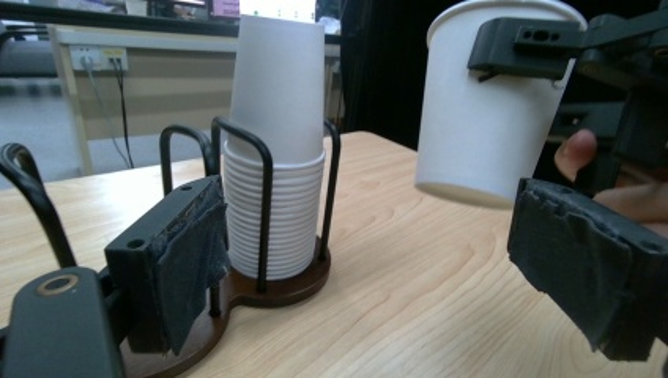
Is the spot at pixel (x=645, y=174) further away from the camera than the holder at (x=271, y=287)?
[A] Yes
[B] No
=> B
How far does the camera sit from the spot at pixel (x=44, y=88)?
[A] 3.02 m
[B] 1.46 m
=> A
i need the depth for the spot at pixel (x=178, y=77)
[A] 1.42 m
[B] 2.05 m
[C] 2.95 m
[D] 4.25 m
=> A
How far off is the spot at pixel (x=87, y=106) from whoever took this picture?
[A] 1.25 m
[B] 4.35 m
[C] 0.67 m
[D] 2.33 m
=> A
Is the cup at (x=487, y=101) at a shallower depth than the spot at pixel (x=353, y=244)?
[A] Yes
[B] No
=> A
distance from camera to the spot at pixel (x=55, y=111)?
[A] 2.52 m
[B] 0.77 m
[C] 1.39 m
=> A
